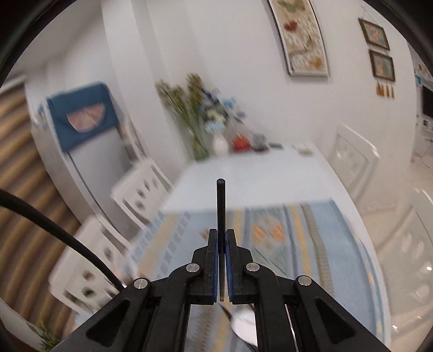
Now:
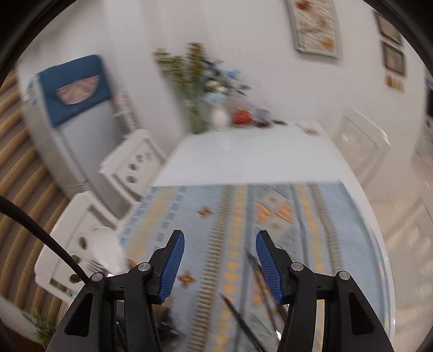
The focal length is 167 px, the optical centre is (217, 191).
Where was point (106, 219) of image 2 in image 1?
[118, 240]
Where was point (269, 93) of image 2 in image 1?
[264, 118]
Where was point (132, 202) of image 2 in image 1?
[142, 226]
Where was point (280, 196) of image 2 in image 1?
[273, 218]
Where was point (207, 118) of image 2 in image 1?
[208, 146]
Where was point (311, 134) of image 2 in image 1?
[305, 156]
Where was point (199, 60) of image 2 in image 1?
[198, 91]
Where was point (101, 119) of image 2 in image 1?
[109, 145]
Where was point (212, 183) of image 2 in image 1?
[213, 208]
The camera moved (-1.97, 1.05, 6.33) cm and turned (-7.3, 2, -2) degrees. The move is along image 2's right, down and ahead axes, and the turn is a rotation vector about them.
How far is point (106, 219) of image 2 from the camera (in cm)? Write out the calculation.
Same point in image 1: (118, 240)
Lens distortion: too large to triangulate
Depth by eye: about 49.1 cm
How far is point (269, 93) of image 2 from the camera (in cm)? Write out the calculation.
Same point in image 1: (264, 118)
Lens distortion: too large to triangulate
Depth by eye: about 78.8 cm
